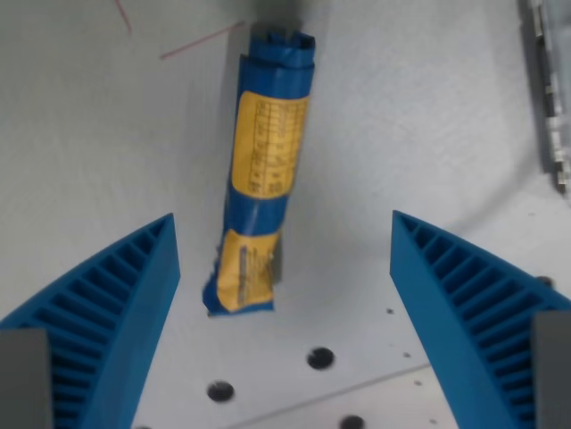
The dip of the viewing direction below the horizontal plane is 64 deg.
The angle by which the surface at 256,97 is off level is 37 deg.
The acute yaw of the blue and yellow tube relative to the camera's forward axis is 12 deg.
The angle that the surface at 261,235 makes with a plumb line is 74 deg.
